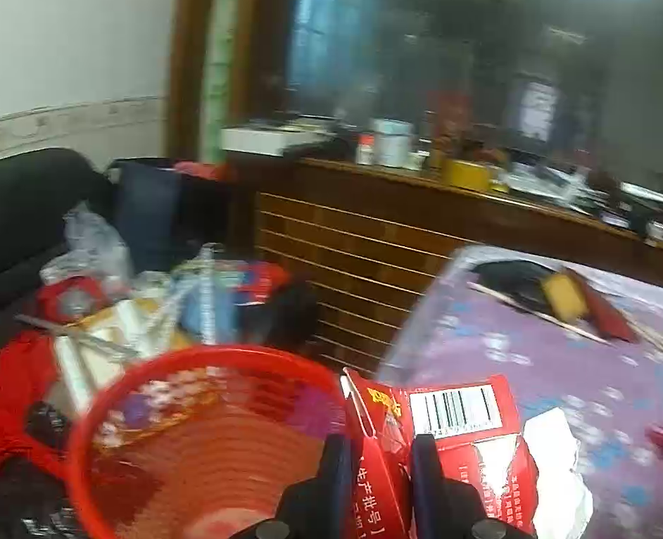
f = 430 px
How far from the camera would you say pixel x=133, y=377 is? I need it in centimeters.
29.0 centimeters
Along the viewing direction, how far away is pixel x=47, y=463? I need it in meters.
0.570 meters
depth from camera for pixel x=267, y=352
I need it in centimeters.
33.9 centimeters
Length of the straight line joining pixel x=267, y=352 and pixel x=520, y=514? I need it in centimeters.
25.5 centimeters
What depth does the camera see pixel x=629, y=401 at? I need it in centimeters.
36.7 centimeters
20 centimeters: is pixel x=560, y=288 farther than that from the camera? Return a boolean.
True
